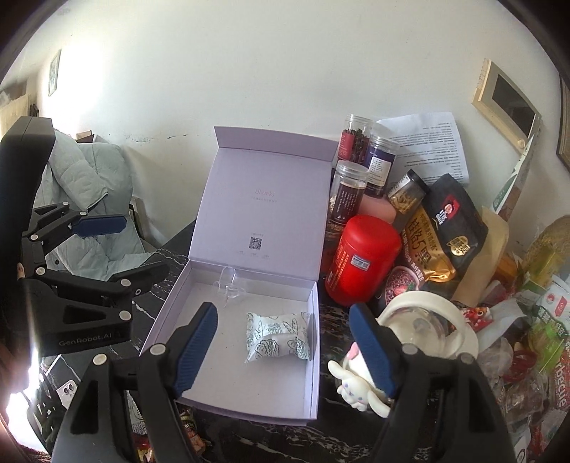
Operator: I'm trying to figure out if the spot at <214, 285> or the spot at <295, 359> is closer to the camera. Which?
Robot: The spot at <295, 359>.
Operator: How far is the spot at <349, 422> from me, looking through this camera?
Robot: 22.2 cm.
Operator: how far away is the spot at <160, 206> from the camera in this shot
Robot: 76.3 cm.
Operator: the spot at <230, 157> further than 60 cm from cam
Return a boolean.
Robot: False
